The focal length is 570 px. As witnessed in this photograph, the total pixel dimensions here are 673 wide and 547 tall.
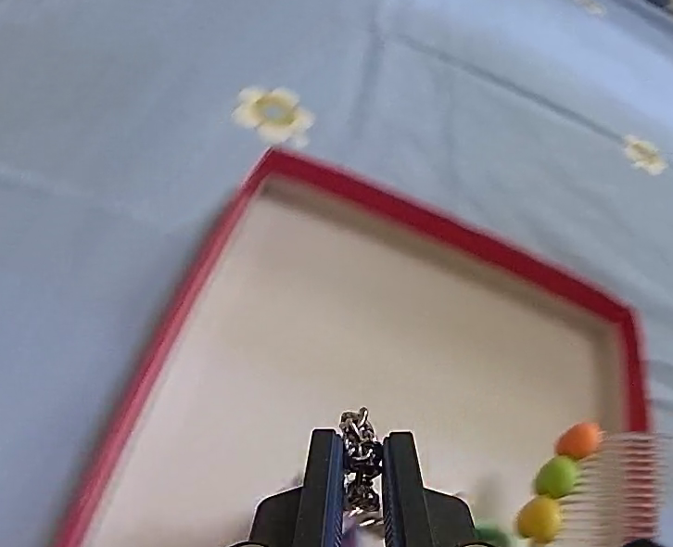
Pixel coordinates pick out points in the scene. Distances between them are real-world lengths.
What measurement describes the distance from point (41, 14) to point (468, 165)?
305 millimetres

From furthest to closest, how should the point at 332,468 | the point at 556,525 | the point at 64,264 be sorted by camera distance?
the point at 64,264
the point at 556,525
the point at 332,468

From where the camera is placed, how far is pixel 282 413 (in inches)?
8.53

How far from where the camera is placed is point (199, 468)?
19.3 cm

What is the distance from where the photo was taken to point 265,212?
10.84 inches

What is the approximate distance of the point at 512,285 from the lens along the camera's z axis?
29.1 cm

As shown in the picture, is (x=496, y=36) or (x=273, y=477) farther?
(x=496, y=36)

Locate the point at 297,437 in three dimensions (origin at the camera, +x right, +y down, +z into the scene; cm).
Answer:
(-1.5, 6.2, 21.3)

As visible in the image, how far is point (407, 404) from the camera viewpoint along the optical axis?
237 millimetres

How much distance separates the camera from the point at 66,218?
0.241 meters

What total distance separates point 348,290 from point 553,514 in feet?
0.441

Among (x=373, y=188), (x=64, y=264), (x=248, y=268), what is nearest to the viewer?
(x=64, y=264)

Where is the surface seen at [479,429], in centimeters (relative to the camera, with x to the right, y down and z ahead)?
(6.2, 6.8, 23.9)

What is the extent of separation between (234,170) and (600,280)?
224mm

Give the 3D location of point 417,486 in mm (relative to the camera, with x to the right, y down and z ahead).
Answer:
(14, 38, 96)

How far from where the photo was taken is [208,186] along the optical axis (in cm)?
27.6

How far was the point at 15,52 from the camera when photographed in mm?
297

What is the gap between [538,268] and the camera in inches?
11.23

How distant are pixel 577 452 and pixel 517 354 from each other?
0.085 meters

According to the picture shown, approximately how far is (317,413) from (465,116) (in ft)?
0.811

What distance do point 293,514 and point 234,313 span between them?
151 millimetres

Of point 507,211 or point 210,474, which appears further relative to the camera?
point 507,211

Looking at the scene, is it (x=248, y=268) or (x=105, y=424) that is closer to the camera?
(x=105, y=424)
